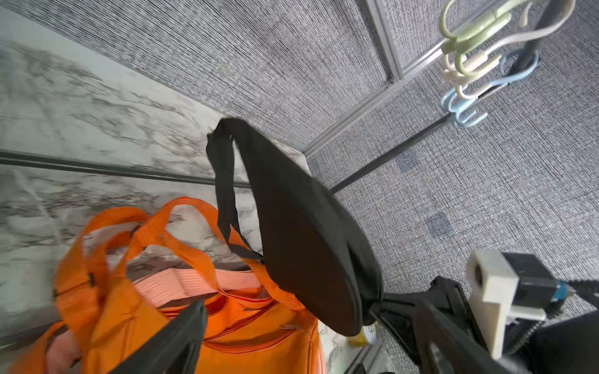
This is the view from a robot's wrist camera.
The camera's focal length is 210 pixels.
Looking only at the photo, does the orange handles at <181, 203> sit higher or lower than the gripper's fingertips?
higher
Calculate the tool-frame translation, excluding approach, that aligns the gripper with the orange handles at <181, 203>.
left: 215 mm, down: 94 mm
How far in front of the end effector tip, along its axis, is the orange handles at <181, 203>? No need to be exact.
252 mm
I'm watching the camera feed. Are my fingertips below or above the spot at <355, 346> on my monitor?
above
